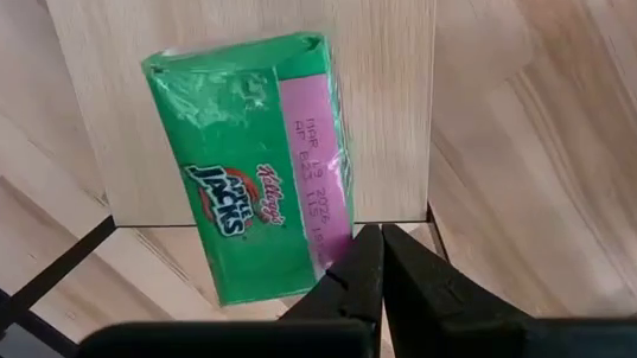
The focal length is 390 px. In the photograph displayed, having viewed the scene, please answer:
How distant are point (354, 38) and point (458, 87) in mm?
88

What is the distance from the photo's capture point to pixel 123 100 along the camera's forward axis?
221 mm

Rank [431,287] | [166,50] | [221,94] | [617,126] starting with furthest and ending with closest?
[617,126] → [166,50] → [221,94] → [431,287]

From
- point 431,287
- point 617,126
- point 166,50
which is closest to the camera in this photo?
point 431,287

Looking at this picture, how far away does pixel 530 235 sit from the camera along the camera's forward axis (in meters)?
0.28

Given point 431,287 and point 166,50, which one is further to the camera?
point 166,50

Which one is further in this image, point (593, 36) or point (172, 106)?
point (593, 36)

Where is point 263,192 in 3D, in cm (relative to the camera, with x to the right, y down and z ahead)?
(-1.3, 0.3, 9.7)

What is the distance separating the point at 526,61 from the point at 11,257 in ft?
1.38

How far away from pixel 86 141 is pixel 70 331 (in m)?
0.19

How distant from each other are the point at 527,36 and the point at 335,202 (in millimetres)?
203

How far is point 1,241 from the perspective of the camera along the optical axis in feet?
1.08

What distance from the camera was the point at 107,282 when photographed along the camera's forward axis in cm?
33.7

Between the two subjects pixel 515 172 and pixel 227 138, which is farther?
pixel 515 172

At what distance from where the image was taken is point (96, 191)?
30.1 centimetres

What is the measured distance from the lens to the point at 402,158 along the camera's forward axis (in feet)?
0.72

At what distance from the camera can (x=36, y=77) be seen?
0.884ft

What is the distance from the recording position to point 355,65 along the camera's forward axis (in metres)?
0.20

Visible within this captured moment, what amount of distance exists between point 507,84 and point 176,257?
279 millimetres

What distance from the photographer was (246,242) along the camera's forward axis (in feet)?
0.34

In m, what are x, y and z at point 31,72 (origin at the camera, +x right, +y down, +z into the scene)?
(-0.190, -0.071, 0.269)

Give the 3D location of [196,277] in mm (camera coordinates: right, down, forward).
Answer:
(-100, 82, 326)

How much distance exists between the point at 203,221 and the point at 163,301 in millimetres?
276
